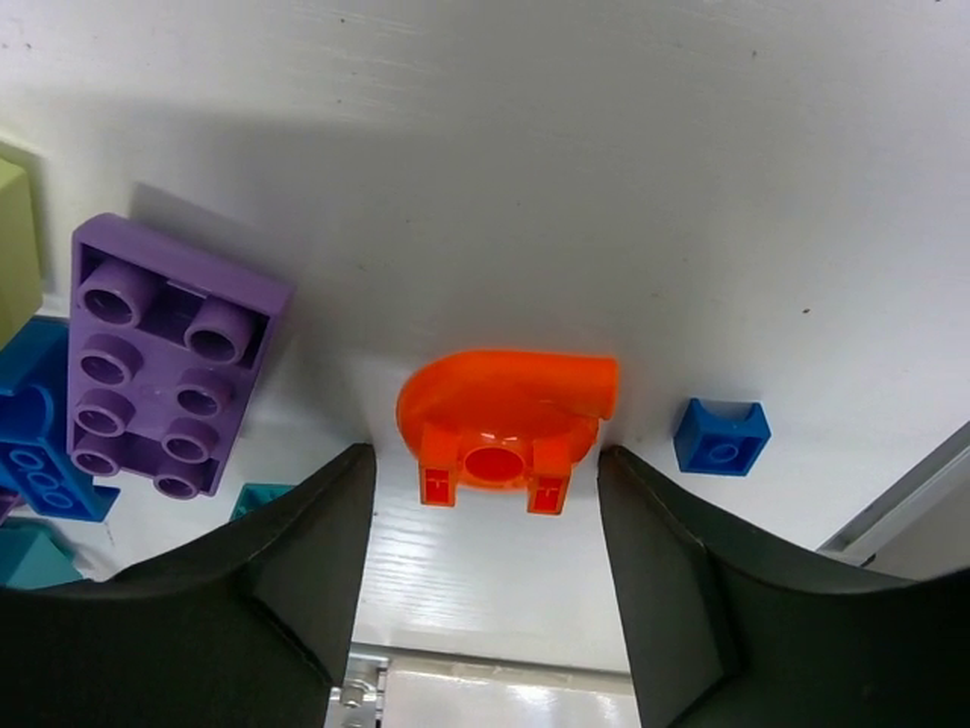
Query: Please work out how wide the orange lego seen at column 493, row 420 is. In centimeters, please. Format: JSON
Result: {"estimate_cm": 4.5}
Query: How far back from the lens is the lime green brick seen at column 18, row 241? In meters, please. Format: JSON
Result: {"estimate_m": 0.100}
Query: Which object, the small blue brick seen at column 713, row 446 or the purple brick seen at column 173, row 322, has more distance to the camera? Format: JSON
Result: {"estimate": "small blue brick"}
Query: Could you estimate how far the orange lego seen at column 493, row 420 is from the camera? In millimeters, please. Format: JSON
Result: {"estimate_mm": 127}
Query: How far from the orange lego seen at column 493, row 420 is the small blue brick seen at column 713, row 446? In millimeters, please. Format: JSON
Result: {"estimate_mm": 49}
